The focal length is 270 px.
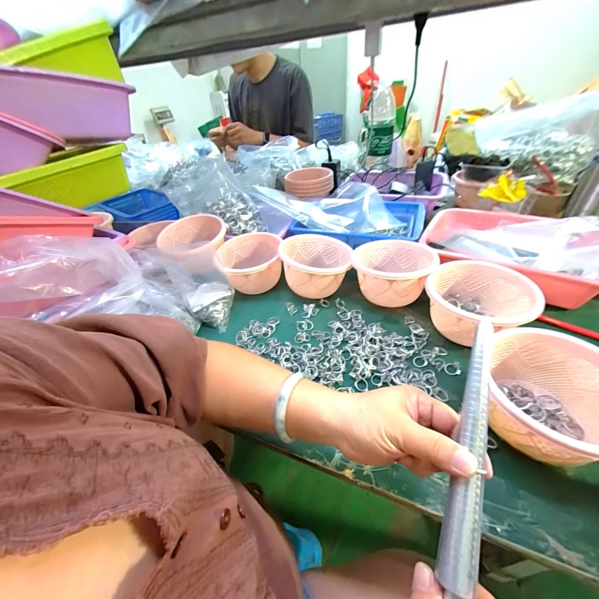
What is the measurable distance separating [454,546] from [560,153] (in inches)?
40.81

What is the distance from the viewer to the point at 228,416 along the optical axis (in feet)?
0.940

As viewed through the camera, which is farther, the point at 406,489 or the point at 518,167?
the point at 518,167

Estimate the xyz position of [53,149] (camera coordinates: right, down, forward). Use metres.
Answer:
(-0.371, -0.227, 0.408)

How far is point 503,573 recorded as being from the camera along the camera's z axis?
2.110ft

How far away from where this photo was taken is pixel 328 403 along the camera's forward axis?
9.73 inches

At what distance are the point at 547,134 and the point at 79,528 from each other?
122.7 cm

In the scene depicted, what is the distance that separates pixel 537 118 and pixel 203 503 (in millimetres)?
1174

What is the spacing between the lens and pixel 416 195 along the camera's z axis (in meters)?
0.733

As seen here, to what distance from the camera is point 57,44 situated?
0.387 m

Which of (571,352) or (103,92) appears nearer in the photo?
(571,352)

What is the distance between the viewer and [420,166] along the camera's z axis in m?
0.815

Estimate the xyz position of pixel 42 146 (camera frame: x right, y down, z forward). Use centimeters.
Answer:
(-37.6, -22.4, 39.5)

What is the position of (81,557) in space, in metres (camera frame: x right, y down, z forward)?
(-0.108, 0.127, 0.134)

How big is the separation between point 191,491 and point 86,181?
1.733 ft

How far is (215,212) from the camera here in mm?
674

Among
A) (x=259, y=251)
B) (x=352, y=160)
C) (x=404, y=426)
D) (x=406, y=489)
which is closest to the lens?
(x=404, y=426)

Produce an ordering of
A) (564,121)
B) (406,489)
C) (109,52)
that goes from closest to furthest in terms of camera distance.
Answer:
1. (406,489)
2. (109,52)
3. (564,121)

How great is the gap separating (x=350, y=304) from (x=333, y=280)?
64mm

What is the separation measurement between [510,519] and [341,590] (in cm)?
22.7

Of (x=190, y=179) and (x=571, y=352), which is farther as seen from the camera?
(x=190, y=179)

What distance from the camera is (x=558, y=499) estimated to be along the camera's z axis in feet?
0.915

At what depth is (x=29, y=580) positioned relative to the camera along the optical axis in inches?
4.64
